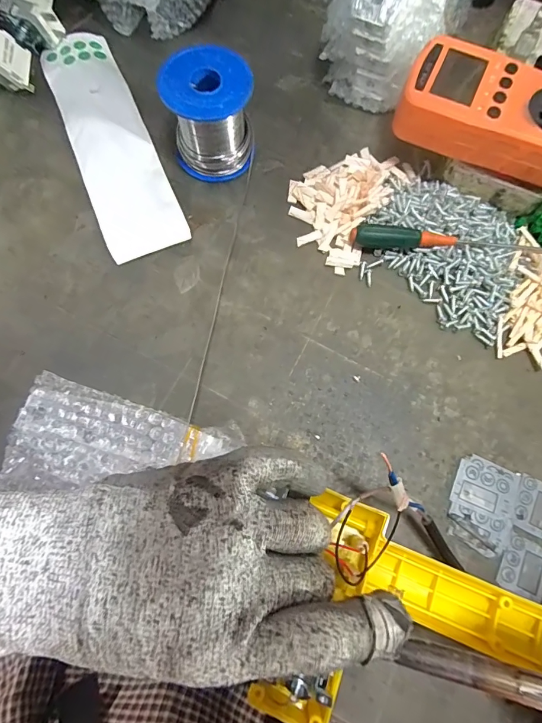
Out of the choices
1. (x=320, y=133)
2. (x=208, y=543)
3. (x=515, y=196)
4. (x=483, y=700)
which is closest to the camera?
(x=208, y=543)

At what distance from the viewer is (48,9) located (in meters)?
0.310

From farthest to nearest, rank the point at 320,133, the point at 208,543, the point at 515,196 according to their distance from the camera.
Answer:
the point at 320,133, the point at 515,196, the point at 208,543

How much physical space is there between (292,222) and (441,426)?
188mm

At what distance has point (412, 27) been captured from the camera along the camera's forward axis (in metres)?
0.264

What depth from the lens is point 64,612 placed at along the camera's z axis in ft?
0.455

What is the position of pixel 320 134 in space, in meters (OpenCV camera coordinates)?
(0.042, -0.193, 0.326)

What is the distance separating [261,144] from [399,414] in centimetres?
24.2

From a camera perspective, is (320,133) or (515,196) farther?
(320,133)

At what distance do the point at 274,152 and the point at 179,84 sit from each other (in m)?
0.088

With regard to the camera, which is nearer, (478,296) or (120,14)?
(478,296)

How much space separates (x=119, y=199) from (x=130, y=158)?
4.0 centimetres

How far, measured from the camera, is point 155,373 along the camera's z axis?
26.9 cm

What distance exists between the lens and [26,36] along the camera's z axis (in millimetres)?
321

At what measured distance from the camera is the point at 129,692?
32.1cm

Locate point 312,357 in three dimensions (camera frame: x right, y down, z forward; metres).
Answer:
(0.030, -0.003, 0.276)

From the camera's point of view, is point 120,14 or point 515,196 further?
point 120,14

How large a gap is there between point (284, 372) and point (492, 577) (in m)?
0.185

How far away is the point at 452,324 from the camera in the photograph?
0.281 metres

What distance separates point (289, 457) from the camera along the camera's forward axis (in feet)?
0.526

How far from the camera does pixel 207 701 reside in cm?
32.1

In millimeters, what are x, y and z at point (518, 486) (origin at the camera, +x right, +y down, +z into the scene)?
(165, 83, 255)

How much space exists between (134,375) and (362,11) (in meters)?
0.297
